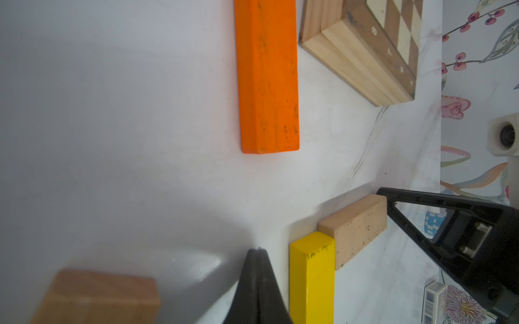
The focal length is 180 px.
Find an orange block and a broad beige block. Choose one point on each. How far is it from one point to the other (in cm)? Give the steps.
Orange block: pixel (263, 18), depth ≈ 7.8 cm
Broad beige block: pixel (87, 297), depth ≈ 4.9 cm
Gap across the image ≈ 10.4 cm
Depth gap = 7.8 - 4.9 = 2.9 cm
Distance = √(gap across the image² + depth gap²) = √(10.4² + 2.9²) = 10.8 cm
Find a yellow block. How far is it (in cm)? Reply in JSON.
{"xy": [312, 251], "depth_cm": 10.6}
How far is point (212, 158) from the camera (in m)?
0.082
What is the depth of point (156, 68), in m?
0.068
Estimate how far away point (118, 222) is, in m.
0.063
